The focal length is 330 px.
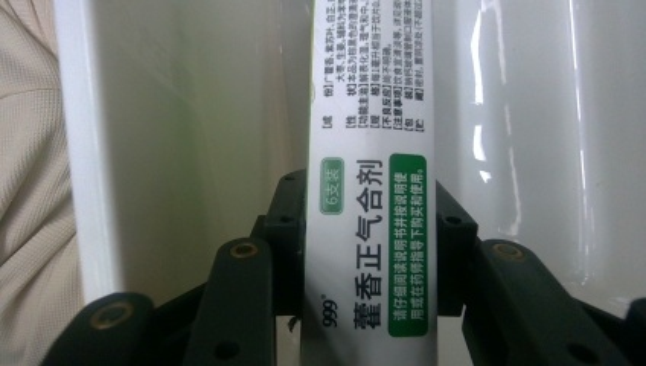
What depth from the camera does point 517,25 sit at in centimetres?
17.4

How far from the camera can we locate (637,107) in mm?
168

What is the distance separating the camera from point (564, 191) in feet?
0.578

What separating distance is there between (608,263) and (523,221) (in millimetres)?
48

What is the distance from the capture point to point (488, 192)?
0.180m

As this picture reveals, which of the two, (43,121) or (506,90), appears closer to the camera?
(506,90)

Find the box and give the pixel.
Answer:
[374,153]

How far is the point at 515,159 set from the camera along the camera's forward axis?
178mm

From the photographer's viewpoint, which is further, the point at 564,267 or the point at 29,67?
the point at 29,67

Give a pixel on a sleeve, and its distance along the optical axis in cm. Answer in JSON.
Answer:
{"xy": [29, 189], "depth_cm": 23.9}

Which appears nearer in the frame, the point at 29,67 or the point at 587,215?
the point at 587,215

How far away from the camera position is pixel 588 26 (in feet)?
0.559

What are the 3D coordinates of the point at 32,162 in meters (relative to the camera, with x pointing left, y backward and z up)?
(0.208, -0.236, 0.014)

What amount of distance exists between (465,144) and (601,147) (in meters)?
0.068

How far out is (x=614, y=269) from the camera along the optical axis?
0.174 meters

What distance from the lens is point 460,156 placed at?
0.592ft

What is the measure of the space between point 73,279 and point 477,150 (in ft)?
0.974

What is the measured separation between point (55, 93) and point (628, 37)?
1.186ft

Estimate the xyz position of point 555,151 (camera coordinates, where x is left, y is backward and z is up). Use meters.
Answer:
(-0.124, -0.176, 0.016)
